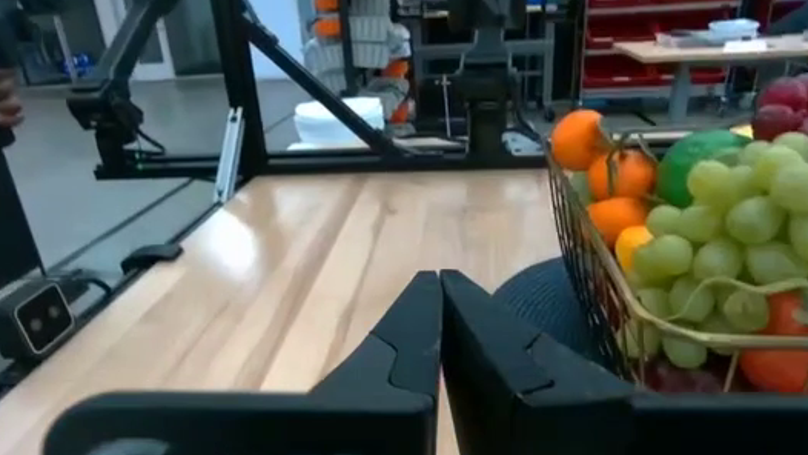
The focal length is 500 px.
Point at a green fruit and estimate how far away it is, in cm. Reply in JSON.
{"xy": [670, 186], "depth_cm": 29.3}
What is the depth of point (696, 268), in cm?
20.9
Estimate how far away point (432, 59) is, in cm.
423.1
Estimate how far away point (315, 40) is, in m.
2.698
